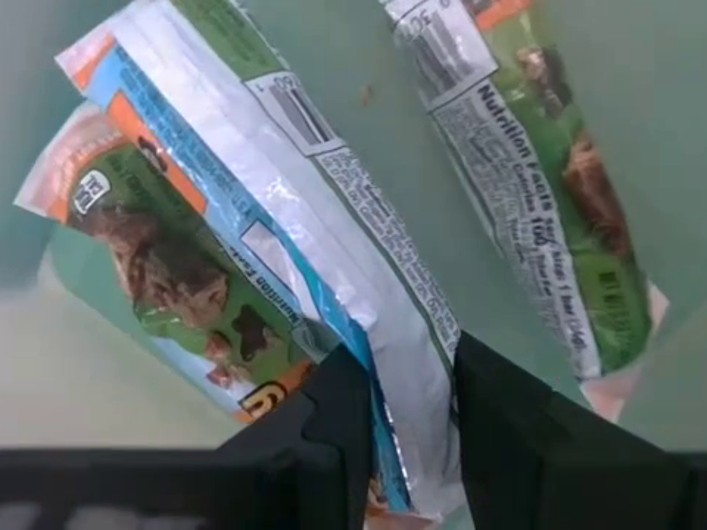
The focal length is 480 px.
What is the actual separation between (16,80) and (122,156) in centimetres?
8.3

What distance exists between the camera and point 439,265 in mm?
138

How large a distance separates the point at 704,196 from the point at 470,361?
8.5 centimetres

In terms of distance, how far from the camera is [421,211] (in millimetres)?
134

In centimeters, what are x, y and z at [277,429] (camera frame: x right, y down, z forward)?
(-0.9, 2.1, 6.0)

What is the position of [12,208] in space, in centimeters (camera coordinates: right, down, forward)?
(-12.1, -2.0, 17.2)

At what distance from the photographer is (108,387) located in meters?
0.183

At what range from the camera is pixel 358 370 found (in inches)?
3.07

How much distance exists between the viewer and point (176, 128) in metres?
0.089

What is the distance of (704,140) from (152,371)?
0.611ft

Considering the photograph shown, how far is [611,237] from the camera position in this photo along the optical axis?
3.93 inches

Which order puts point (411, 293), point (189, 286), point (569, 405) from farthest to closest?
1. point (189, 286)
2. point (411, 293)
3. point (569, 405)

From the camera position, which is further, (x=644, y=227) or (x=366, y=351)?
(x=644, y=227)

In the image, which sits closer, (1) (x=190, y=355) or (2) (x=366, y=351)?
(2) (x=366, y=351)

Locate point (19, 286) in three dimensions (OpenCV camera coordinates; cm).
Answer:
(-12.4, 0.8, 18.0)

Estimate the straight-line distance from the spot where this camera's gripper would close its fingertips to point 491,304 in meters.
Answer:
0.040

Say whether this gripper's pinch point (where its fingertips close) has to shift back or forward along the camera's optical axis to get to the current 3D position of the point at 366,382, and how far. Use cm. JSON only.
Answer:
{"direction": "back", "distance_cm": 3.4}

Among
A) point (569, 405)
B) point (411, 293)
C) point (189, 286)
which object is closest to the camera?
point (569, 405)

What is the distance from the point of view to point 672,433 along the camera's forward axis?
5.43 inches

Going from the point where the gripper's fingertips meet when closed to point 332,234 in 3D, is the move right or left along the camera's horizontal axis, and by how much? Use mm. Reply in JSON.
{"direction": "left", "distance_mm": 18}

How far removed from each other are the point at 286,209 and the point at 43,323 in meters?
0.147

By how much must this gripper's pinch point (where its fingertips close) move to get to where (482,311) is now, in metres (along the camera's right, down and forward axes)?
(0.024, -0.004, 0.030)

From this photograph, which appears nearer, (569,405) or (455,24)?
(569,405)

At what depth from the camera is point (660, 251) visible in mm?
125

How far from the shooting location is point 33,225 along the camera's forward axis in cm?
17.2

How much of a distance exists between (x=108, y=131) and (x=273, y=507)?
102mm
